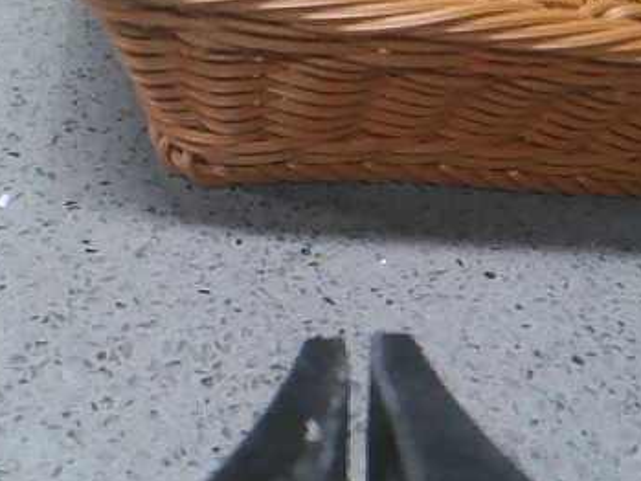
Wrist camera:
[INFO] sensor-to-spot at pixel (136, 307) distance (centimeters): 19.3
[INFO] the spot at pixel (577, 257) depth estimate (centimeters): 23.4
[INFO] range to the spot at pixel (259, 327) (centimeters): 19.5
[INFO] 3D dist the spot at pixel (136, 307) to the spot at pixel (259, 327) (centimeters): 2.6
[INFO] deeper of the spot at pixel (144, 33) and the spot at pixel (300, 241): spot at pixel (300, 241)
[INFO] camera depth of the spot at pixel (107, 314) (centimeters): 19.0
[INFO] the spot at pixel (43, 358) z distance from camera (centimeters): 17.8
